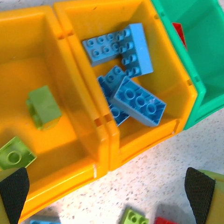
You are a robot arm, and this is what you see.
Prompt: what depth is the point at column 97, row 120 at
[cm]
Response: About 16.3 cm

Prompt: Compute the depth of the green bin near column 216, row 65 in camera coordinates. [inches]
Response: About 11.6 in

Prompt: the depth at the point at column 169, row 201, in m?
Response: About 0.259 m

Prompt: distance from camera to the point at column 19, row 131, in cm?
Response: About 20.4 cm

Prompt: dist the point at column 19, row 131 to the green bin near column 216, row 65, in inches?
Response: About 12.0 in

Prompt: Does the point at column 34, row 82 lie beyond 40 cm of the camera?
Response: No

